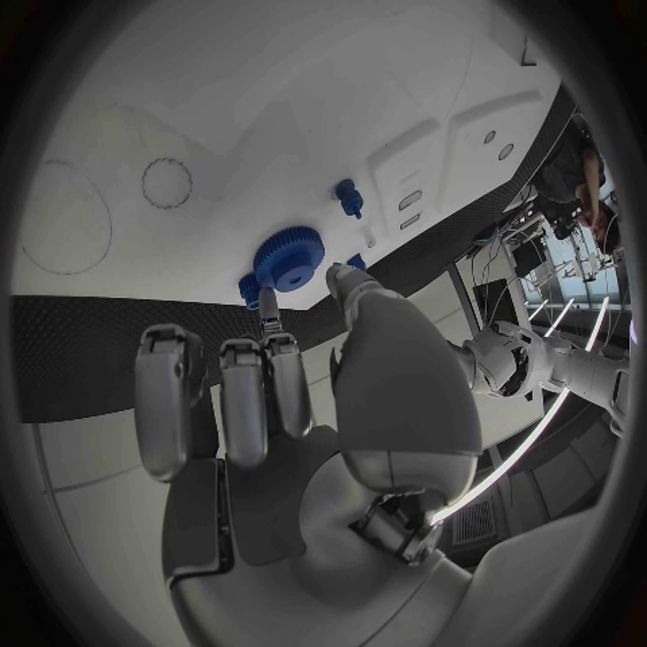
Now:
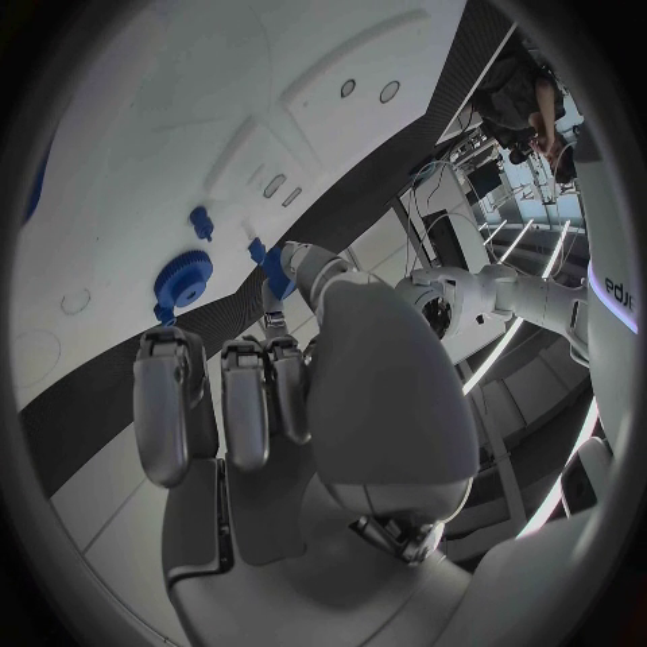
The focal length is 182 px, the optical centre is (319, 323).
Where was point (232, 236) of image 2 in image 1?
[349, 237]
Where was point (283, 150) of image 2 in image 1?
[434, 167]
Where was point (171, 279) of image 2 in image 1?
[281, 251]
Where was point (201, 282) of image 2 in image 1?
[310, 268]
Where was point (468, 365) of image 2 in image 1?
[498, 452]
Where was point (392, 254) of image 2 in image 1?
[442, 318]
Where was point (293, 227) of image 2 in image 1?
[384, 259]
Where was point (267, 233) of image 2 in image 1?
[372, 252]
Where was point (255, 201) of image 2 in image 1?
[391, 207]
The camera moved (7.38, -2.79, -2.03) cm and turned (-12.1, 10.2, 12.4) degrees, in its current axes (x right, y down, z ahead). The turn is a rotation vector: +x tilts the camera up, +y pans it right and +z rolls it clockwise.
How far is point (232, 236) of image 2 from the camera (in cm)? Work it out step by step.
Same point in image 1: (349, 237)
Lens distortion: too large to triangulate
Depth ≈ 17.5 cm
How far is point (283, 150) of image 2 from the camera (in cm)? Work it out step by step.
Same point in image 1: (434, 167)
Lens distortion: too large to triangulate
Depth ≈ 11.3 cm
